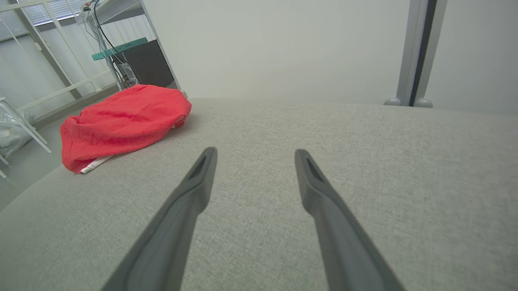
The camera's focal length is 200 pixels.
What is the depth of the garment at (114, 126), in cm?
34.4
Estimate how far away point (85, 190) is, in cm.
27.7
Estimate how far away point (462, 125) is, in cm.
21.8
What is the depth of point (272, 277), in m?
0.134
